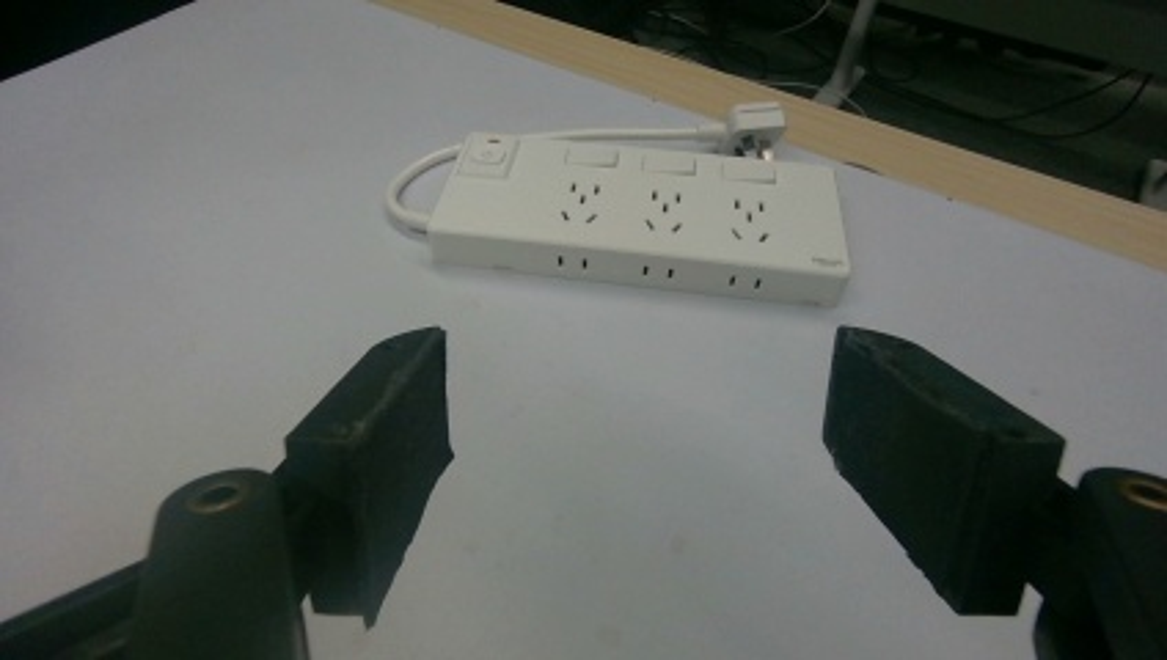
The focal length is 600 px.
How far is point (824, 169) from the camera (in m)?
0.336
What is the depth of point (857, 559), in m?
0.228
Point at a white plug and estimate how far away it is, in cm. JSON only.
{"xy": [755, 122], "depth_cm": 35.2}
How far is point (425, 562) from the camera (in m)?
0.227
